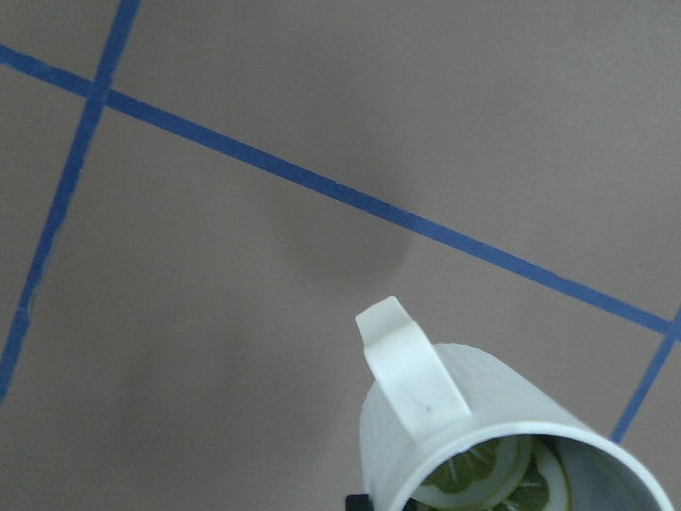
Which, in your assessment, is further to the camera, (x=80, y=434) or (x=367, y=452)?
(x=80, y=434)

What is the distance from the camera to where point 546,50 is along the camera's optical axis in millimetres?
290

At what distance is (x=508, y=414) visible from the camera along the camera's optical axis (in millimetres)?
167

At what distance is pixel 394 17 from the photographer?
28.7 centimetres

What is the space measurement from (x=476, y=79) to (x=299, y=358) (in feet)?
0.683

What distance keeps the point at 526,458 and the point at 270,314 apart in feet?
0.594

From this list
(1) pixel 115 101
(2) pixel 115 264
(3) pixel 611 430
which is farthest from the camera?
(3) pixel 611 430

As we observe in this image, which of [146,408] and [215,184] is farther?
[146,408]

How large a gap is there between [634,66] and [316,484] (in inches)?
13.42

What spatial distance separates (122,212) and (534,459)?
26.8 cm

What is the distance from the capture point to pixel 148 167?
0.307 meters

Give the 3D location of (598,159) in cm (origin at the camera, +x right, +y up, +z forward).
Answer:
(15.8, 6.1, 30.2)

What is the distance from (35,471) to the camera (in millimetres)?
353

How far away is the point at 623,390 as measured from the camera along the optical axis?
33.5 centimetres

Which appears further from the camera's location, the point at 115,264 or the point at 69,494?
the point at 69,494

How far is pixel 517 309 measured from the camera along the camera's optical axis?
324 millimetres

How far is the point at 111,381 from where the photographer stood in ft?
1.106

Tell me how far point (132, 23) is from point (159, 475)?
299 millimetres

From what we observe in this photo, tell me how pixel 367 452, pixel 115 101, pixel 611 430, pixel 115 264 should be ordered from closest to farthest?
1. pixel 367 452
2. pixel 115 101
3. pixel 115 264
4. pixel 611 430

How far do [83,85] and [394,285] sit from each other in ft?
0.742

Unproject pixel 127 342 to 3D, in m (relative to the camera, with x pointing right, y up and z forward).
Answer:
(-0.143, -0.056, 0.331)

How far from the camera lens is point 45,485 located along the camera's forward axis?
356 millimetres

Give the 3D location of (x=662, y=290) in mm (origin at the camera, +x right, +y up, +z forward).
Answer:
(208, -21, 320)
